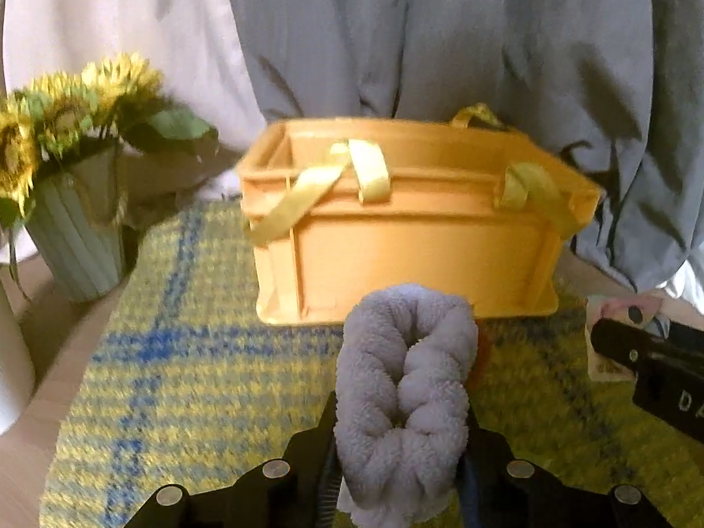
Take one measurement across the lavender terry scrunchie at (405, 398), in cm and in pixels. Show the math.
Physical size ≈ 3.5 cm
Edge pixels: (337, 404), (466, 417)
Size in the image = sqrt((466 - 337)^2 + (417 - 404)^2) = 130 px
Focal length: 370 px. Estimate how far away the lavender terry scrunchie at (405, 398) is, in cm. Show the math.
Distance = focal length * physical size / size in the image = 370 * 3.5 / 130 = 10.0 cm
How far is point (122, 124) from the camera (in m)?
0.29
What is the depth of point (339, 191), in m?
0.23
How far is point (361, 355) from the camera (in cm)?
10.9
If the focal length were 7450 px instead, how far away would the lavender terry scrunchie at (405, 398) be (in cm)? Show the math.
Distance = focal length * physical size / size in the image = 7450 * 3.5 / 130 = 200.6 cm
